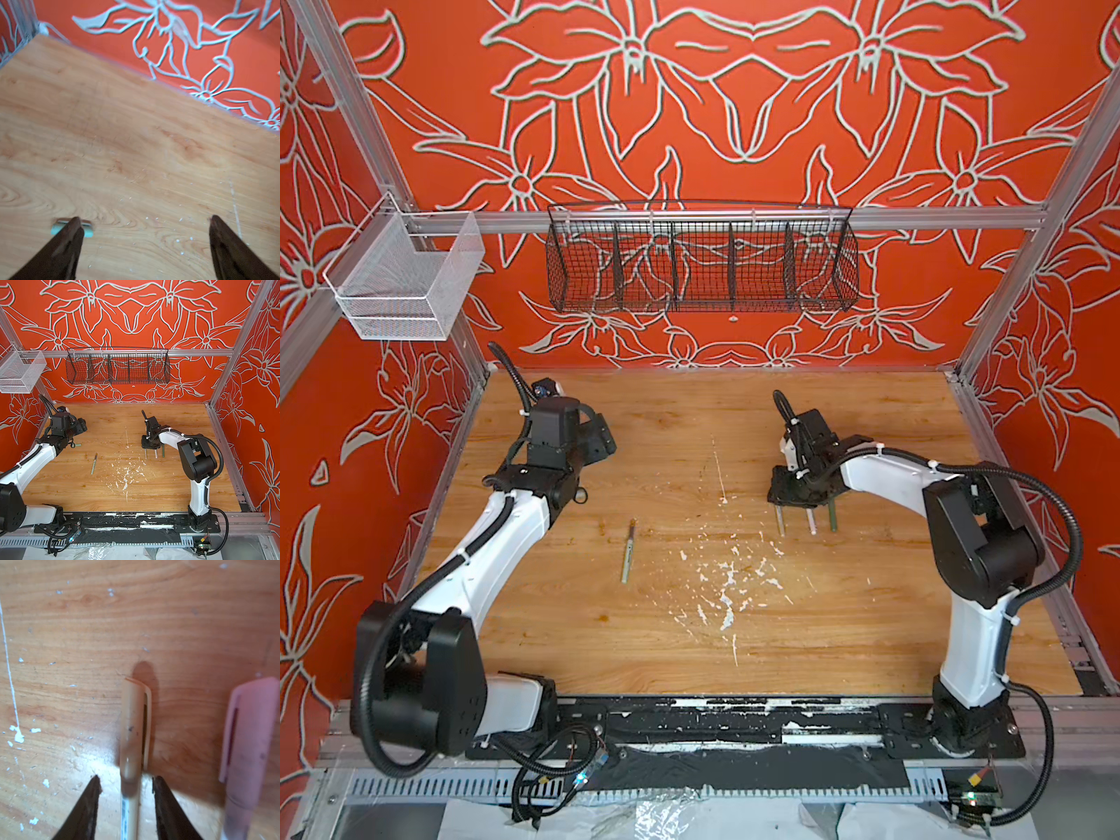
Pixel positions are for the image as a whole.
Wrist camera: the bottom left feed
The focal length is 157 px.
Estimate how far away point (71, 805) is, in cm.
12.7
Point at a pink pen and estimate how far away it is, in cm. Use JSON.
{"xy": [248, 741], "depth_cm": 7.2}
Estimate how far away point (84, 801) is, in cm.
7.3
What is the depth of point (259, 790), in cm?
7.4
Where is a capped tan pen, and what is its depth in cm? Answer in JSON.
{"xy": [131, 749], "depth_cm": 9.1}
